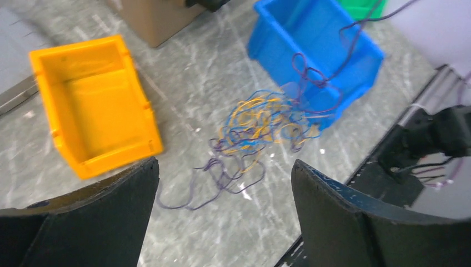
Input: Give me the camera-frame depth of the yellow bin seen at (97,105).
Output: Roughly 0.391 m.
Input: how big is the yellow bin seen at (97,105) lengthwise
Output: Estimated 0.182 m.
